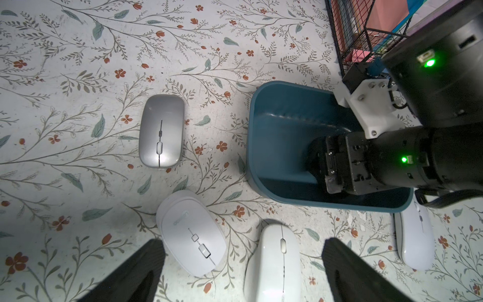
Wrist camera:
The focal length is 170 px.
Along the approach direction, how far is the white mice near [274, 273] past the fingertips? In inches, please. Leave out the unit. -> 2.1
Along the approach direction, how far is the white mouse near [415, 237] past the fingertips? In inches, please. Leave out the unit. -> 4.5
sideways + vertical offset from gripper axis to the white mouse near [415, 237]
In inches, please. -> right 10.6 and down 5.6
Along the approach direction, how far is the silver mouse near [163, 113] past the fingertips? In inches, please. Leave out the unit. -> 6.8
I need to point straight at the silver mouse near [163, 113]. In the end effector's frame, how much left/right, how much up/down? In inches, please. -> left 4.3 and up 0.9
